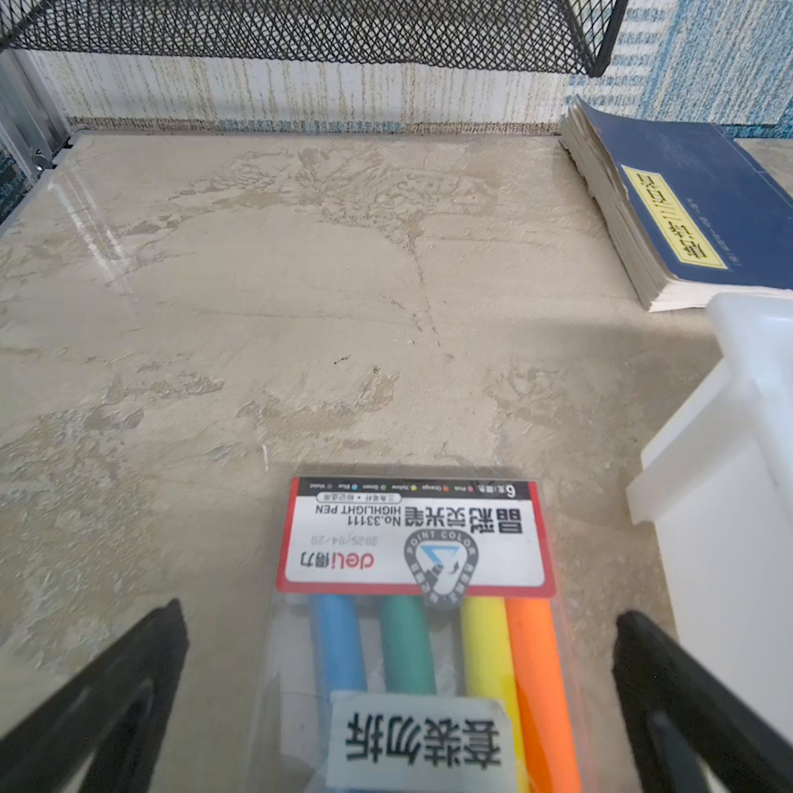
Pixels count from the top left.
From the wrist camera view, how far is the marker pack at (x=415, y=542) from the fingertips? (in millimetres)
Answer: 59
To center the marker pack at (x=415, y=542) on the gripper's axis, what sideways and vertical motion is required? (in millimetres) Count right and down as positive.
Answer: 8, 27
